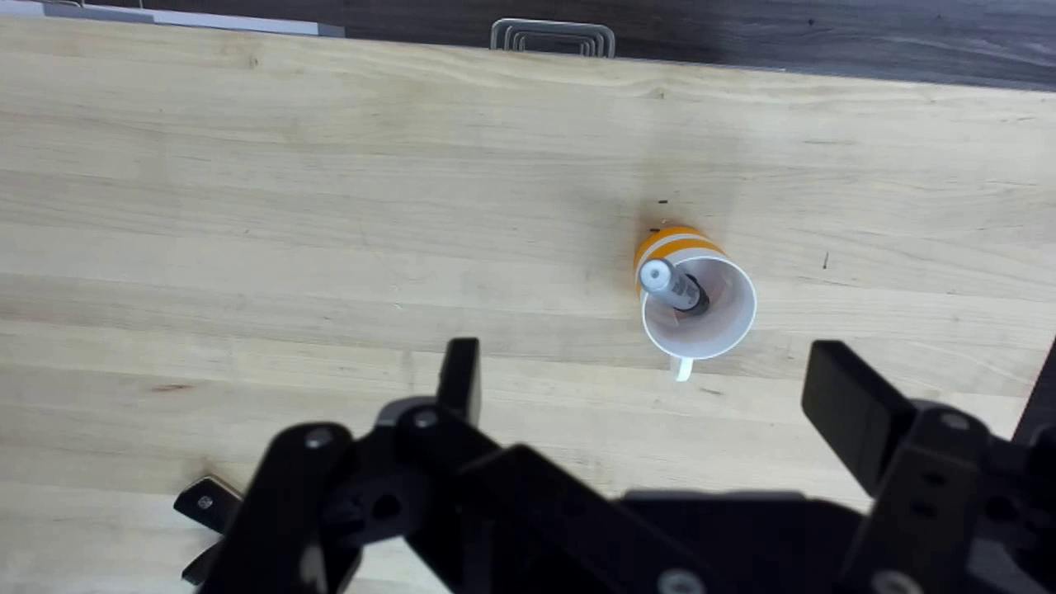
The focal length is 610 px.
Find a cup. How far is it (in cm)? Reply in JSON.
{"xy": [690, 337], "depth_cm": 42.3}
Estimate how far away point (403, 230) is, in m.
0.461
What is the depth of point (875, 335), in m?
0.478
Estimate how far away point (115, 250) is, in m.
0.475
